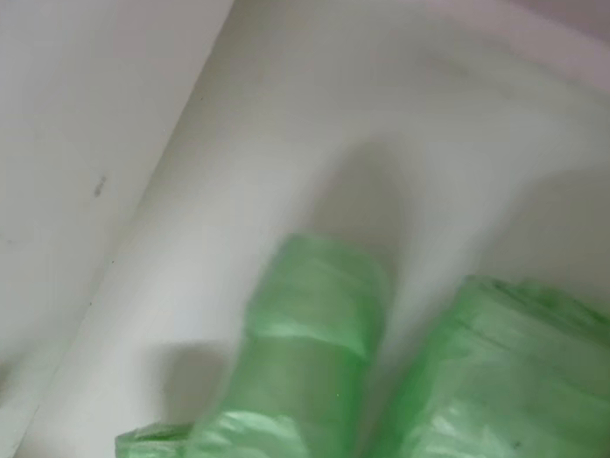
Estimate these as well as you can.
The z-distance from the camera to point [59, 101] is 0.10 metres.
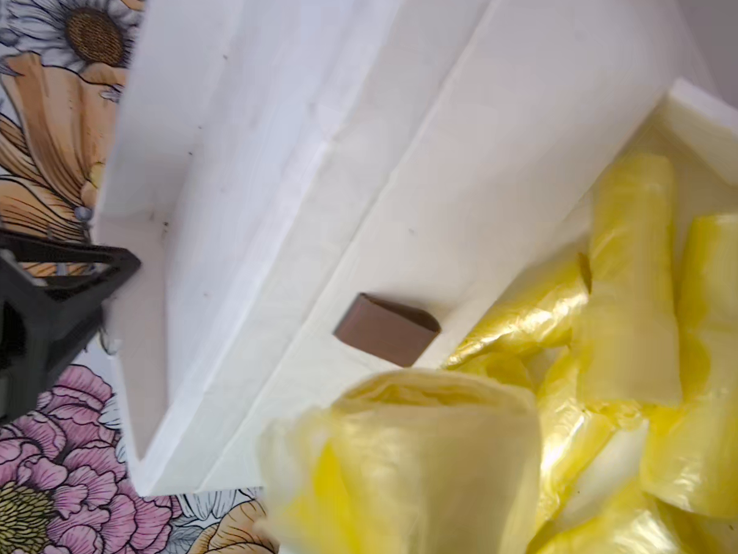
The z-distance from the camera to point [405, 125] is 0.11 metres.
